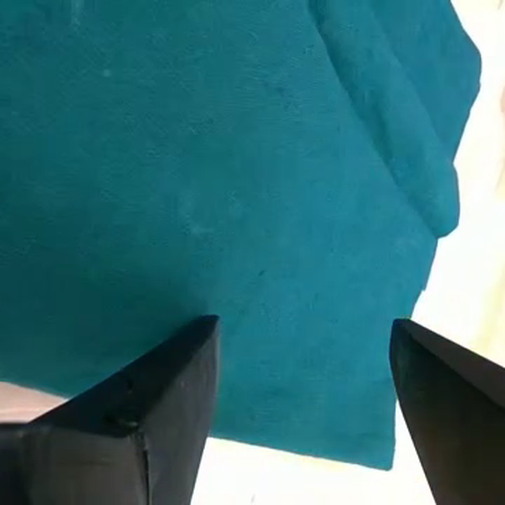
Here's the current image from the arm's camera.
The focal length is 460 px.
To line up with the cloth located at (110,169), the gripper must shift left.
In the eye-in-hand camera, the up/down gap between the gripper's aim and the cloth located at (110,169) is 0.039 metres up.
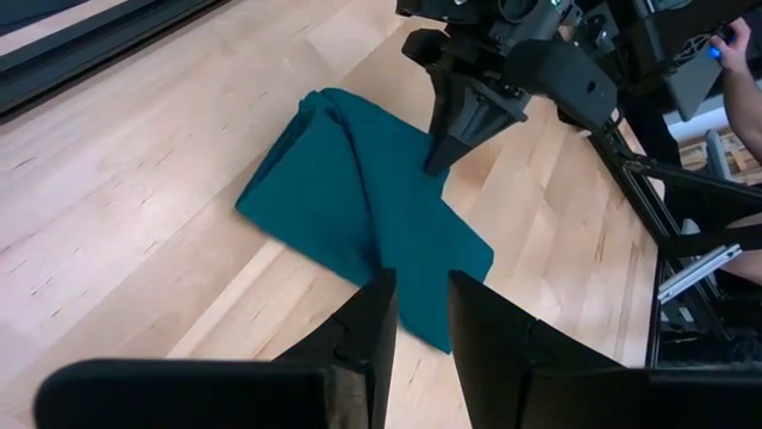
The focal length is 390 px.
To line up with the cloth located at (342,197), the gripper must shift left.
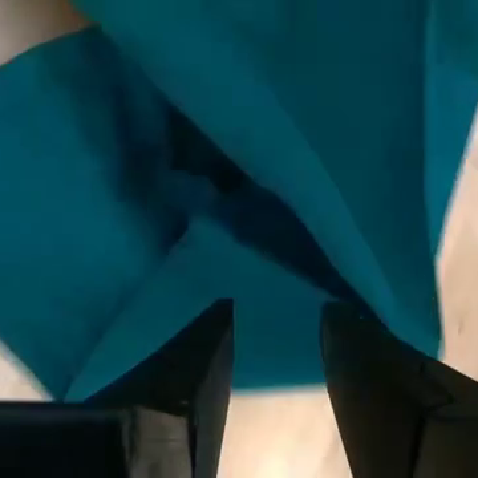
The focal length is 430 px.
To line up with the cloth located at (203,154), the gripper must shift left.
